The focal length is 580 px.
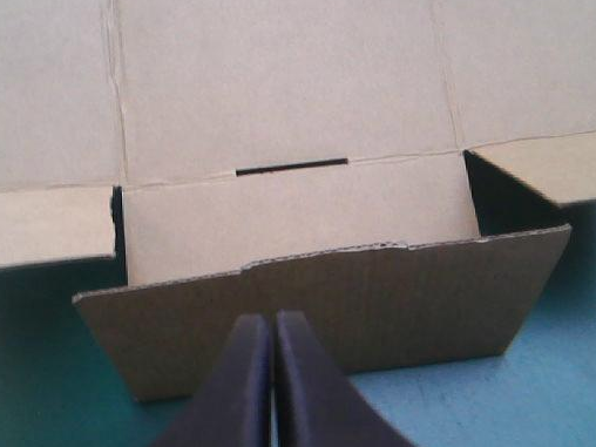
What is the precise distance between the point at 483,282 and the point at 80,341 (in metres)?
0.201

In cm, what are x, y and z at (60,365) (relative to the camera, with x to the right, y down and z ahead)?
(-12.1, 7.3, 29.5)

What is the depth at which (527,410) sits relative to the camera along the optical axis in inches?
11.09

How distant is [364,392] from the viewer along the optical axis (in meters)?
0.287

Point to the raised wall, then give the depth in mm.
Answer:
(398,291), 250 mm

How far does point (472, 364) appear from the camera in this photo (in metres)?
0.292

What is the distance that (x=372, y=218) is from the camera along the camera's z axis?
328 mm

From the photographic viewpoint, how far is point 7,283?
316mm

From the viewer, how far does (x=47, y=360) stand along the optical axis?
0.296m

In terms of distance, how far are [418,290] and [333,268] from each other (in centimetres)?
4.2

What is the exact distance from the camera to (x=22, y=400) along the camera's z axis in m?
0.287

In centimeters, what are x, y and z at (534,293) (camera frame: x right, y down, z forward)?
(10.2, 3.0, 26.2)

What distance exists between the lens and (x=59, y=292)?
1.028 ft

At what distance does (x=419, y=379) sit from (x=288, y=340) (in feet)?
0.666

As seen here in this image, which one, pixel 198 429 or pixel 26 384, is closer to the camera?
pixel 198 429

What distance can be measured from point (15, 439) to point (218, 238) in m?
0.140

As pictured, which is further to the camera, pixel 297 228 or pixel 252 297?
pixel 297 228

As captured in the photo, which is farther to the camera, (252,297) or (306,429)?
(252,297)
